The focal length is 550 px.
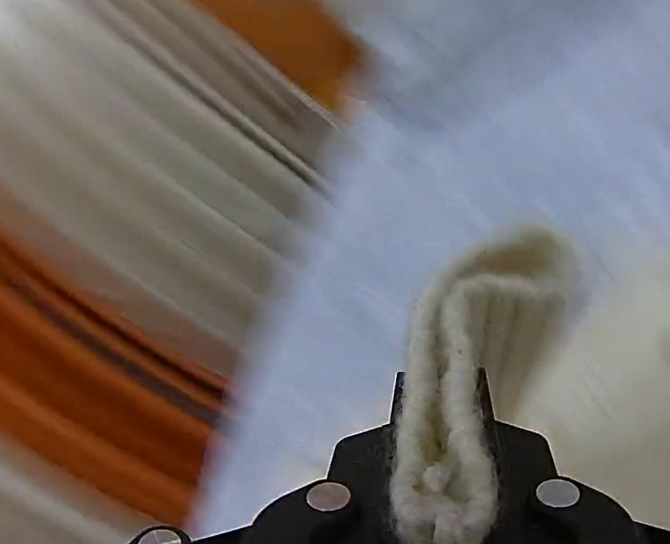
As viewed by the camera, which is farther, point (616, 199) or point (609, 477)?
point (616, 199)

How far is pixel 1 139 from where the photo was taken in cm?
133.4

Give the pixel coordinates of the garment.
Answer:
[490, 298]

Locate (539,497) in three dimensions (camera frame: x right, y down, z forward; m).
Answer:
(0.030, 0.036, 0.076)

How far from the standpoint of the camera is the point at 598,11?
59.5 cm

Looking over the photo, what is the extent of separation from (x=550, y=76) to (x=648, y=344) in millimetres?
436

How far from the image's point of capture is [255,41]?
2150 mm

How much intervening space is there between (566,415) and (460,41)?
65.7 cm

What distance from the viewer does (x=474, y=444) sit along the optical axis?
0.090 m

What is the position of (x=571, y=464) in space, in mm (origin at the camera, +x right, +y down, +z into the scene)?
(125, 107, 265)

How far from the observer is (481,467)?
84 mm

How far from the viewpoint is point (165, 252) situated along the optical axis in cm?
153.7

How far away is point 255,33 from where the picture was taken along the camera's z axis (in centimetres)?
211.6

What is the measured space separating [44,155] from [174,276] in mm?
532

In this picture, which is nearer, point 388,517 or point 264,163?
point 388,517

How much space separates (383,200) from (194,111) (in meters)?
1.229

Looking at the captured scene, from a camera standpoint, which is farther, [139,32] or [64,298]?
[139,32]

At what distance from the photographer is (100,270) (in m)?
1.395
